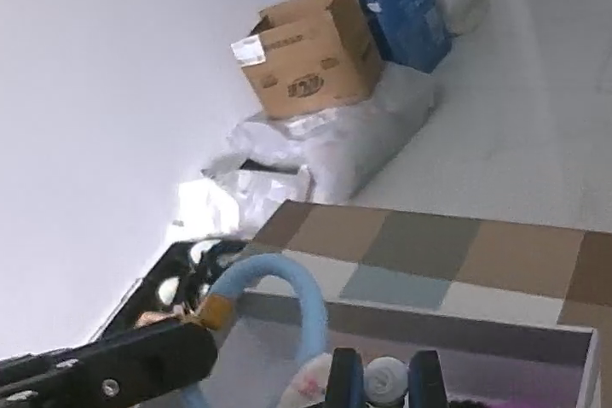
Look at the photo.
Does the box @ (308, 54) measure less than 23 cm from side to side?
No
